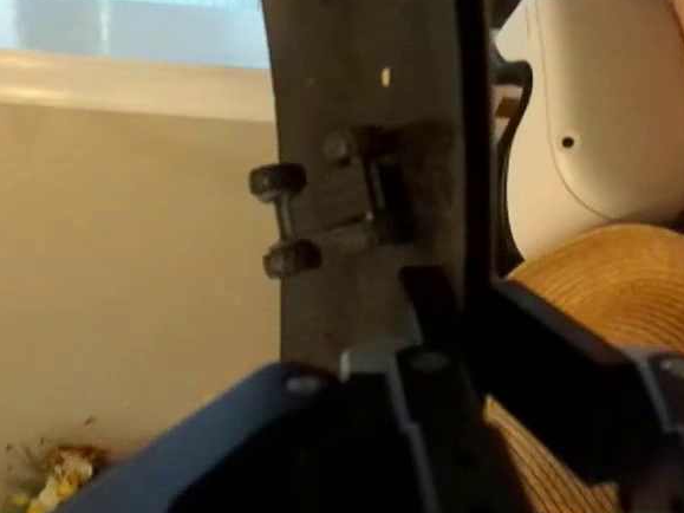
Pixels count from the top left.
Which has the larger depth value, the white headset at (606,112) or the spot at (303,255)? The white headset at (606,112)
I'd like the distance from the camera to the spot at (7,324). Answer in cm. Around 177.6 centimetres
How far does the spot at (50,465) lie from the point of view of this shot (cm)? Around 219.2 centimetres
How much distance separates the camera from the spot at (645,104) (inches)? Around 18.3 inches
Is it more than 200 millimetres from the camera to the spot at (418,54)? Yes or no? No
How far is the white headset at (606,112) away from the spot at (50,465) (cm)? Around 203.3 centimetres
